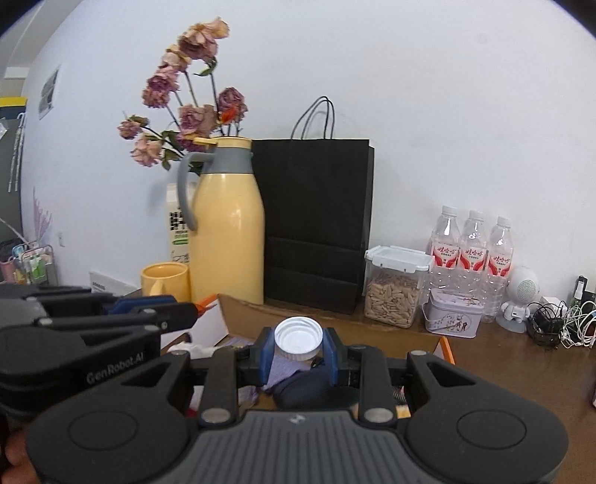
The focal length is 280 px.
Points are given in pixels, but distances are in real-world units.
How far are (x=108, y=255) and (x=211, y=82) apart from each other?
2.637ft

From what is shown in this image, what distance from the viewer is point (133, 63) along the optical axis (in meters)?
0.69

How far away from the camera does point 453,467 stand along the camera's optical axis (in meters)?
0.04

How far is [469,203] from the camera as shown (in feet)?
1.62

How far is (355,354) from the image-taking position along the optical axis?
100 mm

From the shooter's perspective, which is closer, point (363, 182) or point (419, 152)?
point (363, 182)

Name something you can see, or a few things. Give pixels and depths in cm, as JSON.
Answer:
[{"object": "dark pouch", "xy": [308, 389], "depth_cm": 20.4}, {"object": "white bottle cap", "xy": [298, 339], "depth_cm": 14.5}, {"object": "brown wooden table", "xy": [522, 365], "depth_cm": 33.8}, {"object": "purple cloth", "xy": [282, 366], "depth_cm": 31.7}]

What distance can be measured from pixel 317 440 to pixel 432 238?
1.789 ft

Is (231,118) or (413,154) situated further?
(413,154)

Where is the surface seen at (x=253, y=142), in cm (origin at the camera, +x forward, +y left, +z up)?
(53.2, 9.5, 26.5)

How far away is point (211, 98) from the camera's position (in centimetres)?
63.1

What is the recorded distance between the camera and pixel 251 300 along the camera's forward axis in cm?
49.0

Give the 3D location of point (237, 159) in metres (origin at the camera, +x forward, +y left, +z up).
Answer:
(0.424, 0.102, 0.181)

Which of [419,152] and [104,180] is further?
[104,180]

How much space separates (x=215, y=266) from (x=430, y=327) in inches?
15.46

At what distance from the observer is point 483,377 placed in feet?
1.07

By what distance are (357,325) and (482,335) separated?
309 mm

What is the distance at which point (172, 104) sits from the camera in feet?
2.23
